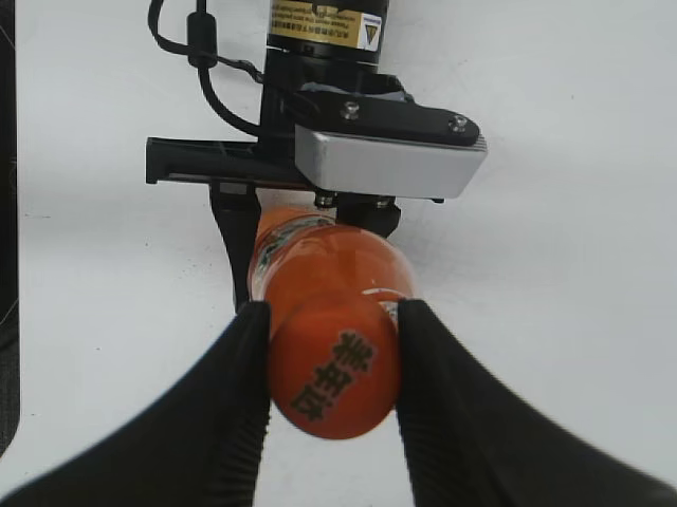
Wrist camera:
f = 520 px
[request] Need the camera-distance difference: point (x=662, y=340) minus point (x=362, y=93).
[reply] ~19.4 centimetres
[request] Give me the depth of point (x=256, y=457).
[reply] ~10.1 centimetres
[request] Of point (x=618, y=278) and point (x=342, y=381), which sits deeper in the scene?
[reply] point (x=618, y=278)
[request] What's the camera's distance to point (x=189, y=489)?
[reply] ~5.8 centimetres
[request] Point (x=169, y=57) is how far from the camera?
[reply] ~32.8 centimetres
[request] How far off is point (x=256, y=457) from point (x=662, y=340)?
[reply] ~44.0 centimetres
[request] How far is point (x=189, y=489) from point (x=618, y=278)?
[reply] ~43.3 centimetres
